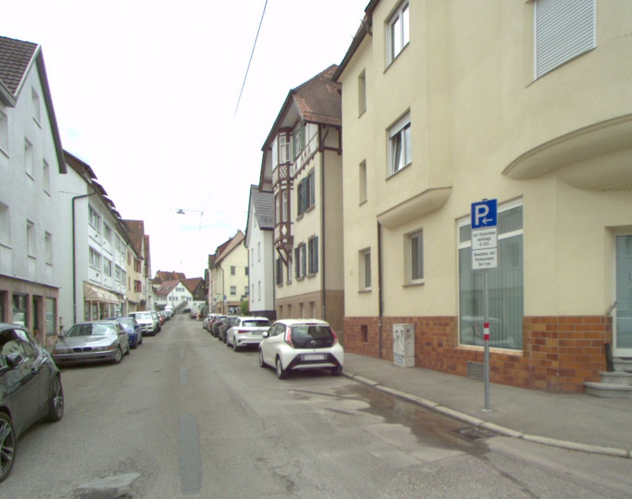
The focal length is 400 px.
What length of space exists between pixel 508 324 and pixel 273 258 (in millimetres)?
23574

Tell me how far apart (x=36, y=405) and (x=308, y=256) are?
1506 centimetres

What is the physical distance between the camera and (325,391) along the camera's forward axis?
28.4 feet

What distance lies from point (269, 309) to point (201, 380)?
19249 mm

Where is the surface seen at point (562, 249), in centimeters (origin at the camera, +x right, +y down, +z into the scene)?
(405, -1, 629)

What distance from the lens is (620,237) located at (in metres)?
6.19

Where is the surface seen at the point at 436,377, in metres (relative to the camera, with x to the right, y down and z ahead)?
(2.92, 3.05, 9.08)

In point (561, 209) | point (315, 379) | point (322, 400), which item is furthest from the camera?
point (315, 379)

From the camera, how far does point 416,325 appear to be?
1012 centimetres

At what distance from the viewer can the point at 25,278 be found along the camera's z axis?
16796mm

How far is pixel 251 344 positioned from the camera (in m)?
16.1

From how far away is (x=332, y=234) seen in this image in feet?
61.0

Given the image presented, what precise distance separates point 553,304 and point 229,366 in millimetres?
9734

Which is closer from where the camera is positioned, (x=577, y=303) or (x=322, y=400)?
(x=577, y=303)

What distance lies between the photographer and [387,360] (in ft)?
37.7

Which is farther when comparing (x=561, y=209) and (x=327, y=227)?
(x=327, y=227)

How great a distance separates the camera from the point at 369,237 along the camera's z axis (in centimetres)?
1332

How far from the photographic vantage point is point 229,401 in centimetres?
788

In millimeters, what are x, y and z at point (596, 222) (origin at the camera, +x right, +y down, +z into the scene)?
(4490, -441, 6143)

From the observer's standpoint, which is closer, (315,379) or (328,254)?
(315,379)

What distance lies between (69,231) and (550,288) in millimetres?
27567

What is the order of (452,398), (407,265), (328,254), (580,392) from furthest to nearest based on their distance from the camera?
1. (328,254)
2. (407,265)
3. (452,398)
4. (580,392)

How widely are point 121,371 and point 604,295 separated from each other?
501 inches
